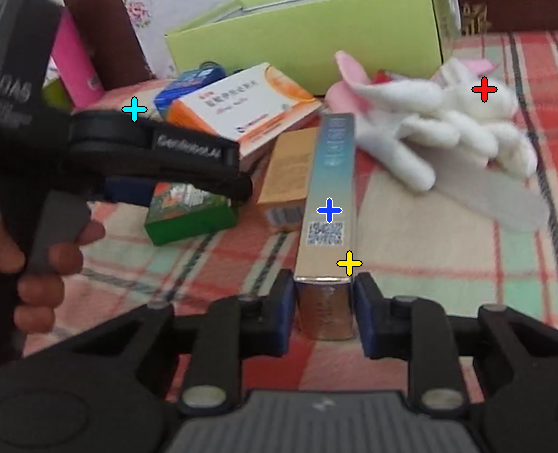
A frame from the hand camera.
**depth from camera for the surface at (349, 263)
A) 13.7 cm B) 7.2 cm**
A

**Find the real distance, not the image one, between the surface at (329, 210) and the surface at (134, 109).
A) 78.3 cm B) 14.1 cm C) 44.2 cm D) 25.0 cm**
C

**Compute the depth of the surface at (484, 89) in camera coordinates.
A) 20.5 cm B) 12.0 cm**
A

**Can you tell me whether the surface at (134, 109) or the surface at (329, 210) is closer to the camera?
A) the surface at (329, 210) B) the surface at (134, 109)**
A

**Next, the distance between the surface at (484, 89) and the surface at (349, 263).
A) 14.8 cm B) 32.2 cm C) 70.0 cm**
A

